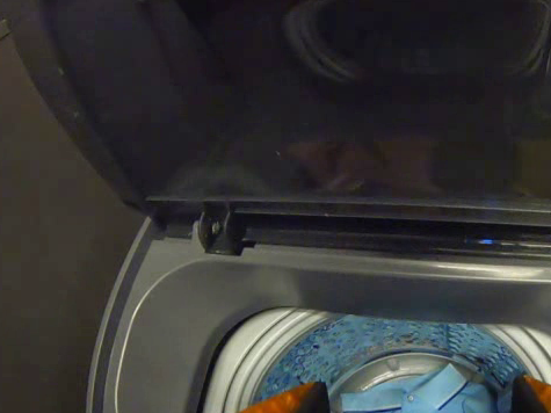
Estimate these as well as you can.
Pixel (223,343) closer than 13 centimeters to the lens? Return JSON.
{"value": false}
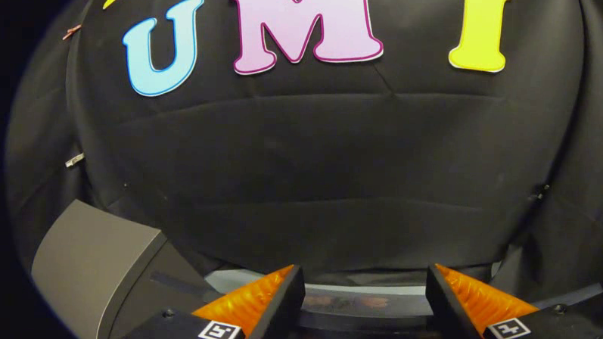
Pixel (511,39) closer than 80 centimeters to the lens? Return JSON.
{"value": true}
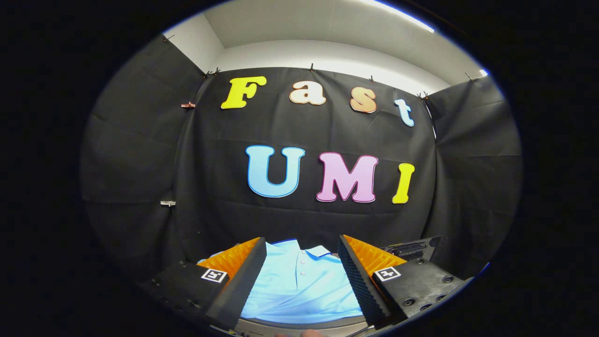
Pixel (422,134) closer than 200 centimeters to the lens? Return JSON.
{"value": true}
